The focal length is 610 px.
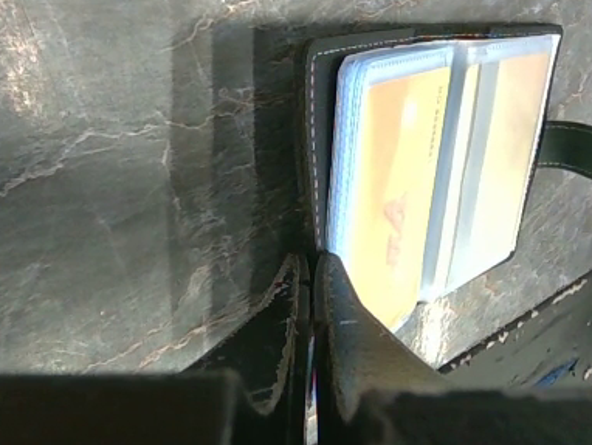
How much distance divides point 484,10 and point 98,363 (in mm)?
163

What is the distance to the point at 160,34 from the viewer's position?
12.8 centimetres

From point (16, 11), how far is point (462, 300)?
210 millimetres

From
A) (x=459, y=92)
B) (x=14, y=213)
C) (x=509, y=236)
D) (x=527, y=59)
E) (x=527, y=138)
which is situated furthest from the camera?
(x=509, y=236)

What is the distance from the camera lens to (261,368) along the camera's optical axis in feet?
0.272

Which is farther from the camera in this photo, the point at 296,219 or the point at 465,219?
the point at 465,219

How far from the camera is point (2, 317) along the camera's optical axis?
0.419 feet

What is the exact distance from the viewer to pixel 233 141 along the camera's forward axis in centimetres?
15.1

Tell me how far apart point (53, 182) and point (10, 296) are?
0.025m

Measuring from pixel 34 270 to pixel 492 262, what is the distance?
0.182 metres

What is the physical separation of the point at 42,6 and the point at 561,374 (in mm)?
374

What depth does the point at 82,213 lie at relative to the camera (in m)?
0.132

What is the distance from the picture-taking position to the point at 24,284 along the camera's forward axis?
129mm

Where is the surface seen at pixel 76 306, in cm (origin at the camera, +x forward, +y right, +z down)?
(13.9, -4.9, 1.9)

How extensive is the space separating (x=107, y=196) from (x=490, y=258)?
0.168 m

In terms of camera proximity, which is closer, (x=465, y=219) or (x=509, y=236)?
(x=465, y=219)

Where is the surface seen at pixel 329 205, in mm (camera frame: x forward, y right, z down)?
(166, 9, -5)

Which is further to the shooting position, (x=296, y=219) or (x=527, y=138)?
(x=527, y=138)

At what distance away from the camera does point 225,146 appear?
0.150 metres

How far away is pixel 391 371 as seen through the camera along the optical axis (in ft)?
0.268

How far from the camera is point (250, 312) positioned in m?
0.177

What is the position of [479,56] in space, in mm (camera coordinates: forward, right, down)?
(189, 59, -53)

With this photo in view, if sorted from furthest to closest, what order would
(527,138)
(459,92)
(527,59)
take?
(527,138)
(527,59)
(459,92)
